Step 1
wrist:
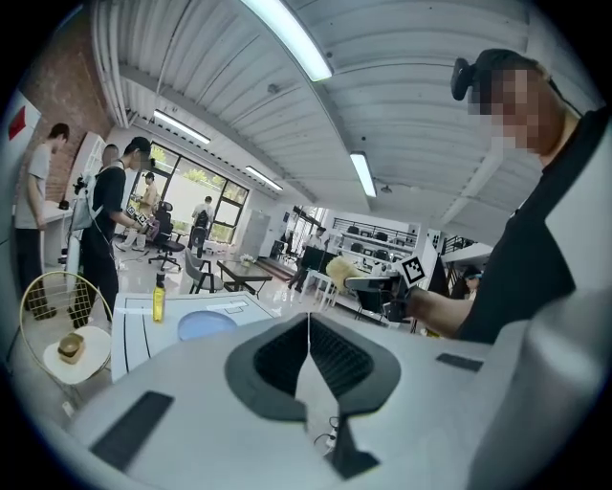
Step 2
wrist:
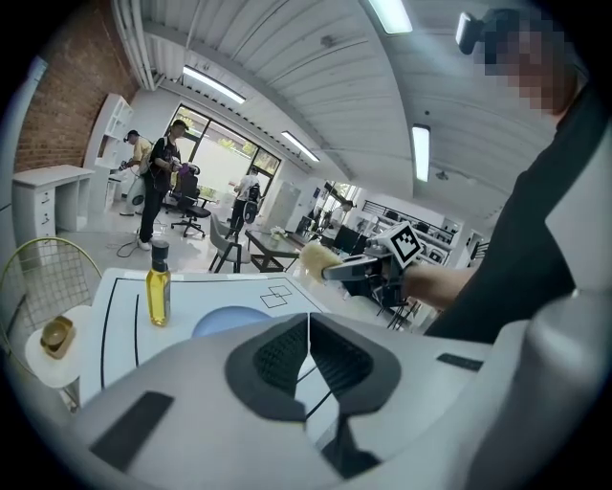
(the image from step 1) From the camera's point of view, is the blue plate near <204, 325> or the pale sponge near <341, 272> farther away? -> blue plate
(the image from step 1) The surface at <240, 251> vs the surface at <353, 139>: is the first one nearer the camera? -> No.
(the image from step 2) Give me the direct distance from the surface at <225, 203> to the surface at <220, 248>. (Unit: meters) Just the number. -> 3.17
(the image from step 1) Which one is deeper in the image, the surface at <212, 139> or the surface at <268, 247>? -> surface at <268, 247>
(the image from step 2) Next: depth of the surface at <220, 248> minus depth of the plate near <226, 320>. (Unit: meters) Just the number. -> 0.91
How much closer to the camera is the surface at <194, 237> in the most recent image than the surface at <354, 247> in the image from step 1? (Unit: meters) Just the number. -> 1.35
